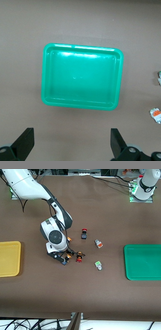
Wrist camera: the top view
Operator: To line the tool tip up with the green tray at (79, 77), do you move up or down in the image?
(a) down
(b) up
Robot: b
Operator: What lateral correction lines the TCP up with the green tray at (79, 77)?
Robot: right 0.6 cm
Operator: What distance along the pointing axis separates the jaws from the green tray at (79, 77)?
(a) 60.4 cm
(b) 28.3 cm
(c) 41.4 cm
(d) 19.4 cm
Robot: c
